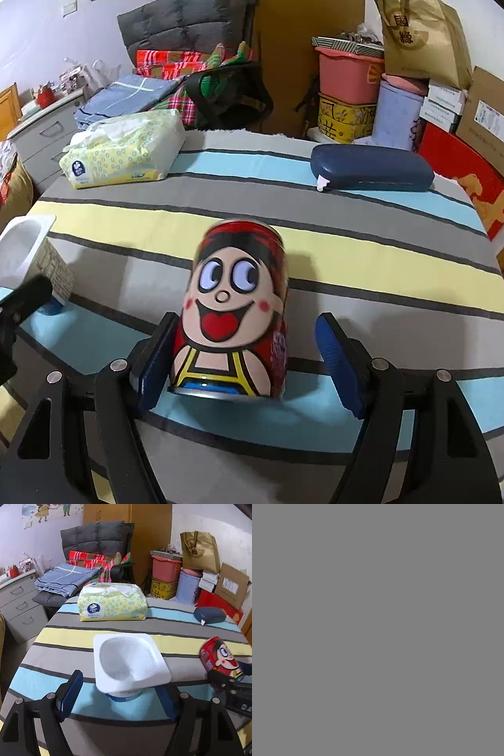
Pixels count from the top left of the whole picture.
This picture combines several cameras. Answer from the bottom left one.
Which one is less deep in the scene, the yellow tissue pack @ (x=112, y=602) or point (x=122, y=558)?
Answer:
yellow tissue pack @ (x=112, y=602)
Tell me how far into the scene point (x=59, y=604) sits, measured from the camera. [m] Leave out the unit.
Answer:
0.453
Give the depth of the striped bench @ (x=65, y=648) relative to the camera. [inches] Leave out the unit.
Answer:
6.9
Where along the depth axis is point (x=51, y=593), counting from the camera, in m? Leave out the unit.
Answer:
0.466
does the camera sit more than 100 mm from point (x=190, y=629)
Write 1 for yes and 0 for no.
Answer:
1
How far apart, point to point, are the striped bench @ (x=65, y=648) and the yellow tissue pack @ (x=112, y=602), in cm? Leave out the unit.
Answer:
11.3
